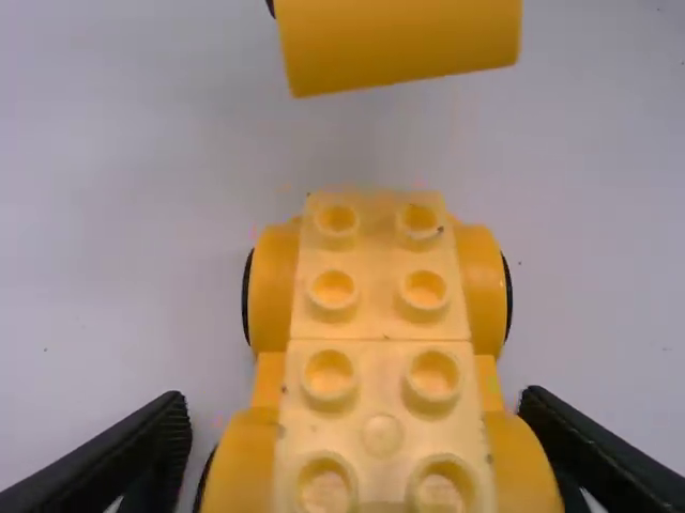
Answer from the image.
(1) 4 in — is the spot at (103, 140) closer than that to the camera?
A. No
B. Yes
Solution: A
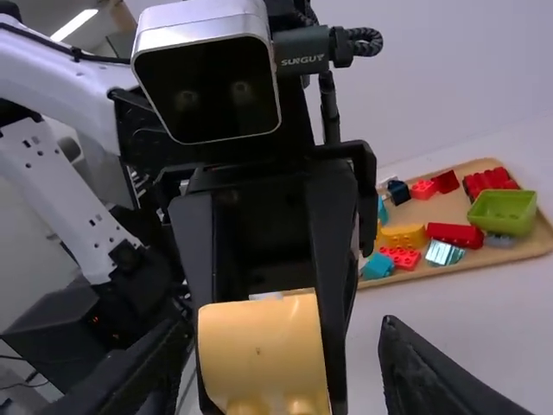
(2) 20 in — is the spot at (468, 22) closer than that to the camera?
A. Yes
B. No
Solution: B
